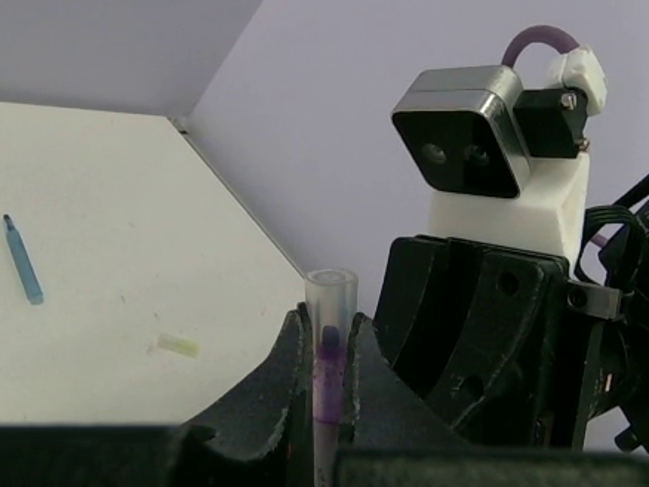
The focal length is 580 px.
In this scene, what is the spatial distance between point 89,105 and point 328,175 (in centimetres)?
33.5

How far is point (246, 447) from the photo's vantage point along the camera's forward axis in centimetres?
7.0

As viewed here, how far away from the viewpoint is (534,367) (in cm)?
17.1

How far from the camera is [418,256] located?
0.641ft

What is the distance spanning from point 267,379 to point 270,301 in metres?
0.644

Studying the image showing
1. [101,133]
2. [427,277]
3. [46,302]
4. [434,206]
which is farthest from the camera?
[101,133]

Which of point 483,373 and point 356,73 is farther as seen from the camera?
point 356,73

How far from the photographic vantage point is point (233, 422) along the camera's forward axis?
81mm

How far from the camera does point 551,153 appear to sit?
187mm

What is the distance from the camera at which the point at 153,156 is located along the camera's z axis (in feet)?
2.665

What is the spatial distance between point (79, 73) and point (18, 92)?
7.6 centimetres

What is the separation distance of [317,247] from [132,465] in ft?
2.755

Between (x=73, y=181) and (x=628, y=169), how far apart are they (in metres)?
0.637

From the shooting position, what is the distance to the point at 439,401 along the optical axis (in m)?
0.169

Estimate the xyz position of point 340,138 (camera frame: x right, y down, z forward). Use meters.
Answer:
(0.023, -0.150, 0.835)

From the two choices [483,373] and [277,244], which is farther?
[277,244]

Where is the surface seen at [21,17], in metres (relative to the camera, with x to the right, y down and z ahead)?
(-0.322, -0.241, 0.643)

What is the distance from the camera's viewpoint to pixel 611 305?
0.555 ft

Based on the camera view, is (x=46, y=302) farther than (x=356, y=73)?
No

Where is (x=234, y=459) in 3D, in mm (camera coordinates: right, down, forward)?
(-7, 16, 43)

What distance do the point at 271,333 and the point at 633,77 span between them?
51.3 cm

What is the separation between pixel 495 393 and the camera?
0.167 meters

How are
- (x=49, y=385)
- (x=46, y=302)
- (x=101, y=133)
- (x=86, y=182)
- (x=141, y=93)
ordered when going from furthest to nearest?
1. (x=141, y=93)
2. (x=101, y=133)
3. (x=86, y=182)
4. (x=46, y=302)
5. (x=49, y=385)
